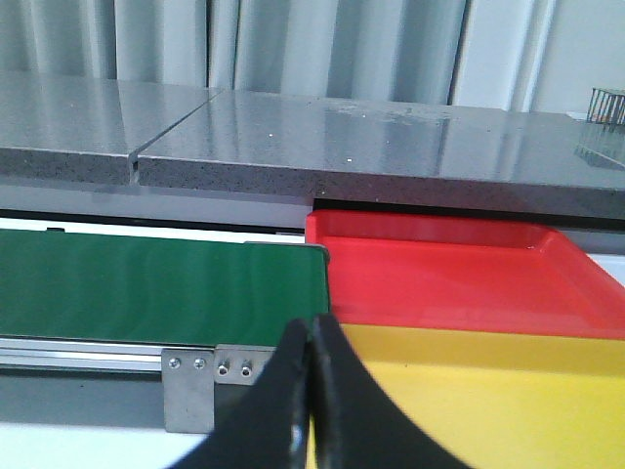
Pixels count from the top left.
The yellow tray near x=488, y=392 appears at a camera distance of 0.379 meters.
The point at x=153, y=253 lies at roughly 0.412 meters from the camera.
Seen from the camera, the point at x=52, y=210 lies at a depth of 0.625 meters.
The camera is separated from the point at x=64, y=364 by 0.305 meters.
